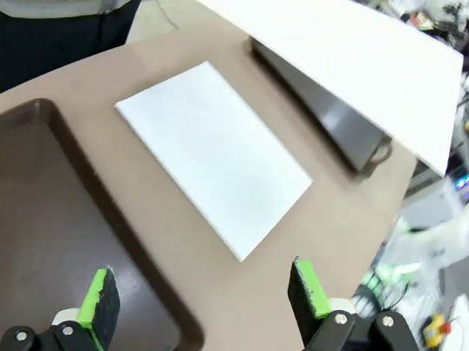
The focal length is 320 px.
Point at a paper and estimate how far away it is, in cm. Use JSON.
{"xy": [205, 135], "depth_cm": 49.5}
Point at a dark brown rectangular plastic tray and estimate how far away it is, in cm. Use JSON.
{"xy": [18, 222], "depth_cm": 33.6}
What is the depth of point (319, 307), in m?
0.097
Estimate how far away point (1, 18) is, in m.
0.454
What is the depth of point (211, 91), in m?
0.539
